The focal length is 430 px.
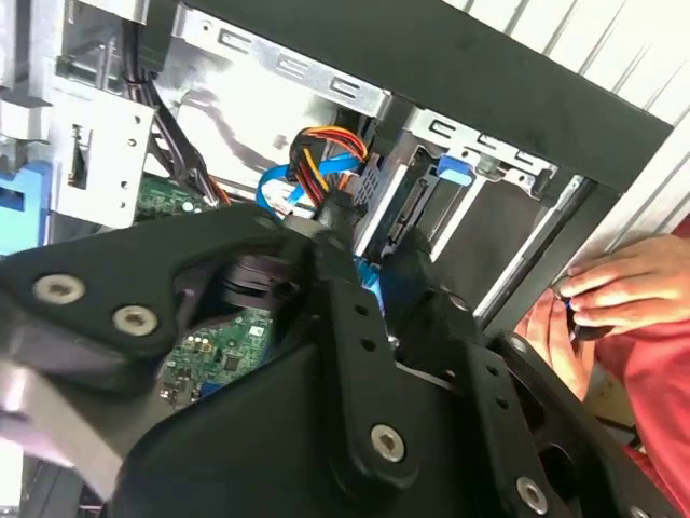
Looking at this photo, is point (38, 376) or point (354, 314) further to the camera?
point (354, 314)

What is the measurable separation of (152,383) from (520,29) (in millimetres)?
368

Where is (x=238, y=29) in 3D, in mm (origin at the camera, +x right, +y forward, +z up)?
(-38, 153, 82)

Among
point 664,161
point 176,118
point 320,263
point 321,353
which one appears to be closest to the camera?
point 321,353

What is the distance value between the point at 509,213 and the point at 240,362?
0.323 metres

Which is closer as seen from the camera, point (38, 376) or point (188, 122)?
point (38, 376)

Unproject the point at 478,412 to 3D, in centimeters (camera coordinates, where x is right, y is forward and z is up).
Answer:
(2.5, 7.8, -2.9)

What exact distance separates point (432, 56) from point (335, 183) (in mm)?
144

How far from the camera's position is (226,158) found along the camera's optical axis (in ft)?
1.159

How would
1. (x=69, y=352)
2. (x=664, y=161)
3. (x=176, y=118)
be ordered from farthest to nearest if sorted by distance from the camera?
(x=664, y=161)
(x=176, y=118)
(x=69, y=352)

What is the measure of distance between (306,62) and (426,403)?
133 mm

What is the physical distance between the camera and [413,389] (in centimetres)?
8.5

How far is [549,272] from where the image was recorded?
0.235 meters

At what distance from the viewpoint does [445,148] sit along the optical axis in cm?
20.5

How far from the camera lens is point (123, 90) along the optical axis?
194mm

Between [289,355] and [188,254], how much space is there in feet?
0.096

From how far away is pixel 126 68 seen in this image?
183mm

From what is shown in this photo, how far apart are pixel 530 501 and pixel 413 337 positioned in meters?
0.059

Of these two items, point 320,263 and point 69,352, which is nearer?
point 69,352

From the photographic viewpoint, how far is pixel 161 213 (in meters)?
0.354

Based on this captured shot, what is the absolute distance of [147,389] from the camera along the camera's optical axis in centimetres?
6.7

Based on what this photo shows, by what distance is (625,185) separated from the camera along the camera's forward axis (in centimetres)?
20.9

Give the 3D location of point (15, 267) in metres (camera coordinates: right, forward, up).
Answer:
(-0.050, 0.065, -0.002)
